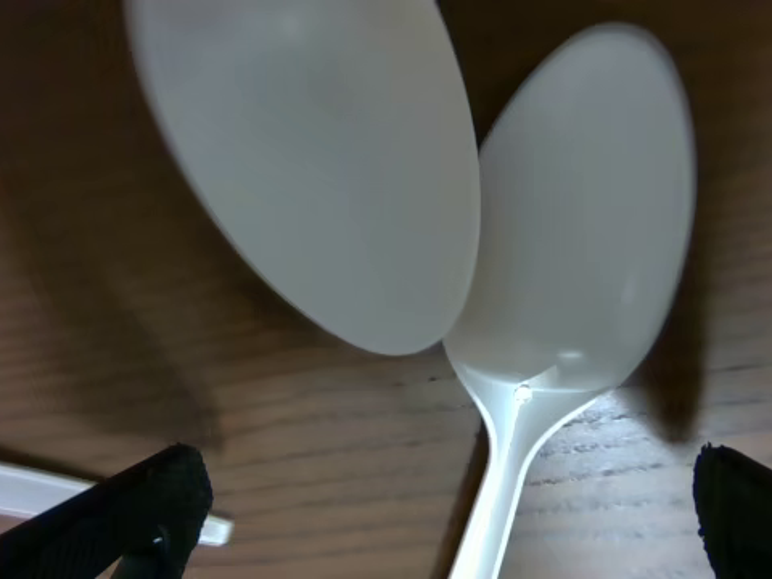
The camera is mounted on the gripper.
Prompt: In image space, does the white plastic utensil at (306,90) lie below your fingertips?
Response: no

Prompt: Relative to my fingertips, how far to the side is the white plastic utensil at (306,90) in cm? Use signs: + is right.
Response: -1.5

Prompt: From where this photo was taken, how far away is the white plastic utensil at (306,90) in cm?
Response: 6.0

